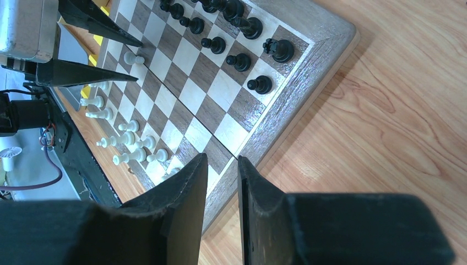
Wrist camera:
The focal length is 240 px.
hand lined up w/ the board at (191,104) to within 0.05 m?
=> No
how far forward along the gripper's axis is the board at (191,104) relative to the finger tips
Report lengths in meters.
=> 0.102 m
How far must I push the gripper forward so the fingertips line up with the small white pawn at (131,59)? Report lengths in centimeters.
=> 17.8 cm
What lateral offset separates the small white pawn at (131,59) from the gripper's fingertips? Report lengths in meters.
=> Left 0.120 m
